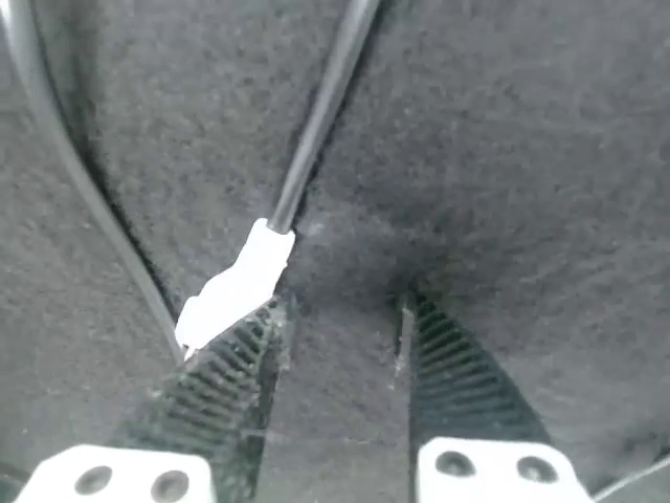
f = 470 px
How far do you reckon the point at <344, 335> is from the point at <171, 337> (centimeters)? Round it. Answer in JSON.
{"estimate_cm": 5}
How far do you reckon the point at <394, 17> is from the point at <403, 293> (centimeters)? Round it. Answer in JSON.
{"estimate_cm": 6}
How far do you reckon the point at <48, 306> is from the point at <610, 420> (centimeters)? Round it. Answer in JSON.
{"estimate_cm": 16}
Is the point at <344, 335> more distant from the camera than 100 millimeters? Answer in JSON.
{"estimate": true}
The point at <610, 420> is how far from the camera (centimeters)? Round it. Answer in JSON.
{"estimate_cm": 14}
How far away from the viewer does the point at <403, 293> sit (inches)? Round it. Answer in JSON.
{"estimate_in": 5}
